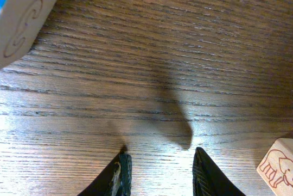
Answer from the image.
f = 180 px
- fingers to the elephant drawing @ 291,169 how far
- 79 millimetres.
